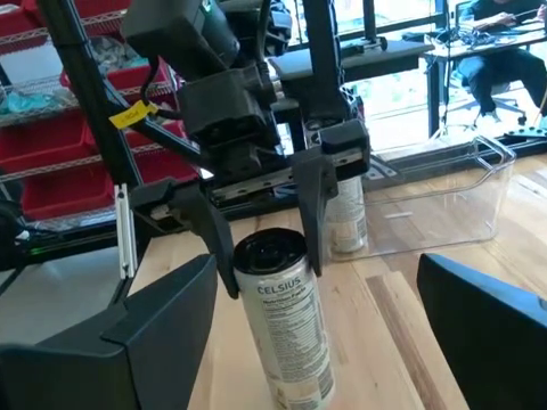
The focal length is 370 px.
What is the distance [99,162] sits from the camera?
2.399 meters

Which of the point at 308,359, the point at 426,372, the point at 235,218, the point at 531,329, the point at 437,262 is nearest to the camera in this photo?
the point at 531,329

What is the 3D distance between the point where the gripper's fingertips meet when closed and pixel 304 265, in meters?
0.137

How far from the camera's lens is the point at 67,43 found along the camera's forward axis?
1.704 ft

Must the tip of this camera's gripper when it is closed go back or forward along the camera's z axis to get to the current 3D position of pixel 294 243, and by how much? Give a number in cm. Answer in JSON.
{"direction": "forward", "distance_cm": 15.2}

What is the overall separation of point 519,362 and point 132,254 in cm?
58.1

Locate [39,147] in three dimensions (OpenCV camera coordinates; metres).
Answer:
(-1.564, -0.385, 2.514)

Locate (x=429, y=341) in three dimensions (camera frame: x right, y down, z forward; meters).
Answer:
(0.149, 0.131, 0.347)

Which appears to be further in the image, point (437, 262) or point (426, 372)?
point (426, 372)

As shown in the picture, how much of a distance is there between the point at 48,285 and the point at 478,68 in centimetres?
330.2

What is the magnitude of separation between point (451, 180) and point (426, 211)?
20.7 centimetres

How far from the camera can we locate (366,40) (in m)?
1.264

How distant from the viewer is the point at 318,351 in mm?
275

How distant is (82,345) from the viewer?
0.058m

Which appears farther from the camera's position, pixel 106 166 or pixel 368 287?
pixel 106 166

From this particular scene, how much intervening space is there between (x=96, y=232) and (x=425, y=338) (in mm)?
587

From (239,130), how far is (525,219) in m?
0.435

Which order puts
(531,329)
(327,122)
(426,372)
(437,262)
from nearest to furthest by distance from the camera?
(531,329)
(437,262)
(426,372)
(327,122)

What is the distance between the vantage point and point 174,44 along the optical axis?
251 mm

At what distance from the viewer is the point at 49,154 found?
2.398 meters

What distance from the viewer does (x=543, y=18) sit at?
2269 mm

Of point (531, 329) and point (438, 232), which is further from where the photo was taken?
point (438, 232)

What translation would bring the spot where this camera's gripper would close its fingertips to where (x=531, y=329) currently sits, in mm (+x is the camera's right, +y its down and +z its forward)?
(30, 3, -46)

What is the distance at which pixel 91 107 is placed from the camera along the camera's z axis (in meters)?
0.553

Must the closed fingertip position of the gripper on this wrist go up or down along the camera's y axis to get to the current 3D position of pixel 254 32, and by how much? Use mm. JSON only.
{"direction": "up", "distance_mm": 159}

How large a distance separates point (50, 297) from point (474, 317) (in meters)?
0.647

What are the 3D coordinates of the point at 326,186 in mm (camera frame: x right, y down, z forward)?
(39, -14, 273)
